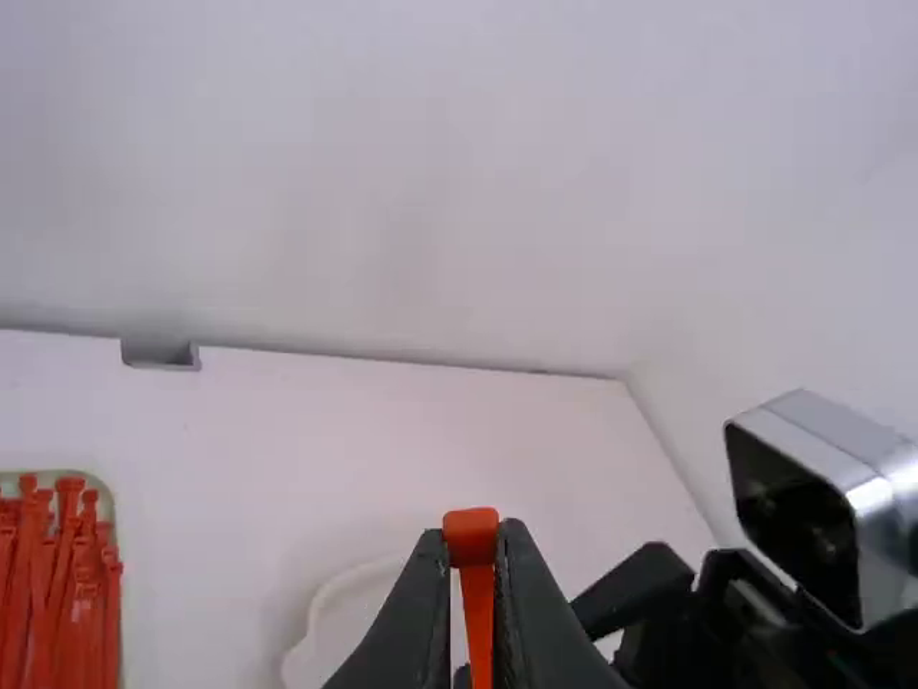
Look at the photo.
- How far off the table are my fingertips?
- I'd estimate 37.3 centimetres.
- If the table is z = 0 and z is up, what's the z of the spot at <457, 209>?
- It's 22.0 centimetres up.
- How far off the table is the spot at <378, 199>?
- It's 20.3 centimetres up.
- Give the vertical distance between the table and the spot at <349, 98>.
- It's 27.8 centimetres up.
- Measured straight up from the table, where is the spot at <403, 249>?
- Its height is 15.8 centimetres.
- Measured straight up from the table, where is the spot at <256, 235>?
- It's 13.2 centimetres up.
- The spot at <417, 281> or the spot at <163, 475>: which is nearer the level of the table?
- It's the spot at <163, 475>.
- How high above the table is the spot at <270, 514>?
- It's 0.0 centimetres up.
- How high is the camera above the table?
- The camera is at 44.5 centimetres.
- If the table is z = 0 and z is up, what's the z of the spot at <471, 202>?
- Its height is 23.3 centimetres.
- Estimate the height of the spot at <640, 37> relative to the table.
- Its height is 43.2 centimetres.
